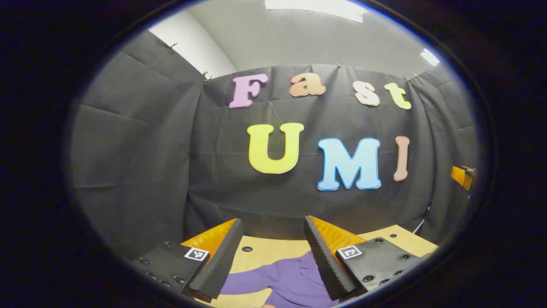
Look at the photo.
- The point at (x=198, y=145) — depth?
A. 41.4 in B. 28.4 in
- A
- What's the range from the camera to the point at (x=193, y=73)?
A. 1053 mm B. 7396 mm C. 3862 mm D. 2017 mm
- A
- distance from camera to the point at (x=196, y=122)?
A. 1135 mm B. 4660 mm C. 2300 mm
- A
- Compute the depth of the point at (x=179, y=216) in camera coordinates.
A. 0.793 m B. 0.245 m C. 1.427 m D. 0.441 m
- A
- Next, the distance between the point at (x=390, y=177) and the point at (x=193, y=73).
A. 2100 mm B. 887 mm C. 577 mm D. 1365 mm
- A
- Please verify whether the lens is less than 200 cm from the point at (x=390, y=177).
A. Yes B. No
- A
